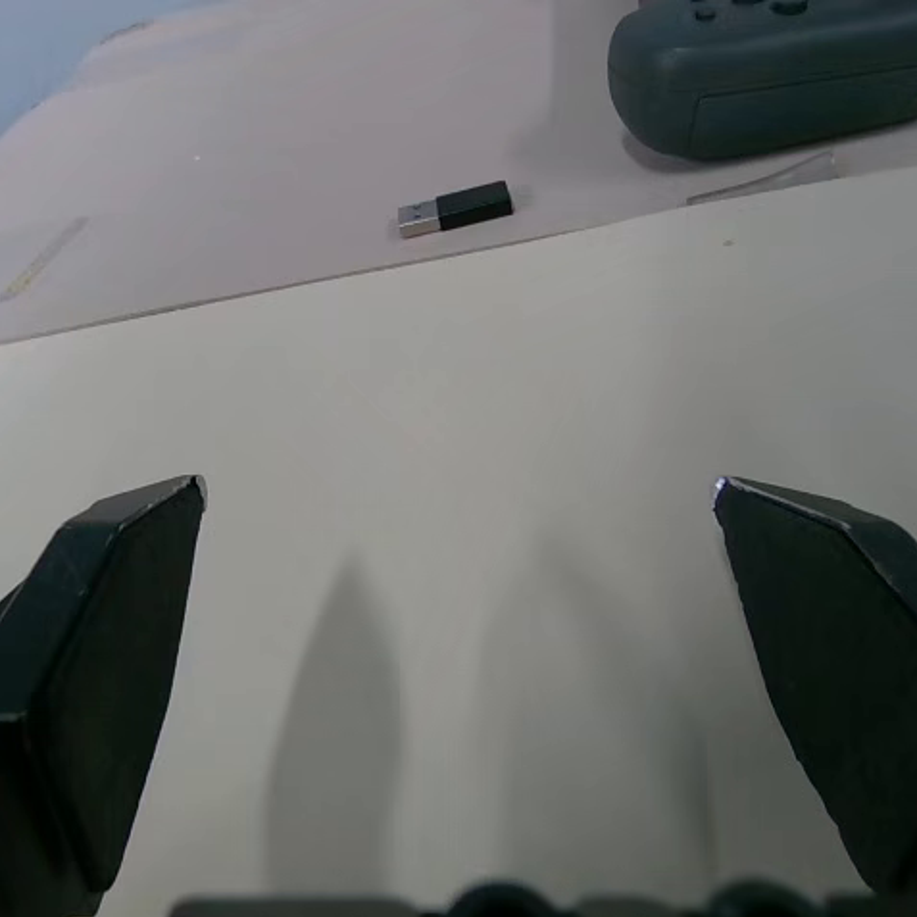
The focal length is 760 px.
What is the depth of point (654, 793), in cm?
10.1
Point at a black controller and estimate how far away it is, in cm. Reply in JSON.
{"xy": [714, 77], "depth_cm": 19.7}
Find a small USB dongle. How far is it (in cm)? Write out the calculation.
Pixel: (483, 202)
Edge pixels: (398, 224), (510, 196)
Size in the image = √((510 − 398)² + (224 − 196)²) = 115 px
Actual size ≈ 3.5 cm
Depth = focal length × actual size ÷ size in the image = 760 × 3.5 ÷ 115 = 23.1 cm
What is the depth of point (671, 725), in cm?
10.6
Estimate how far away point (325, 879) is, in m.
0.105
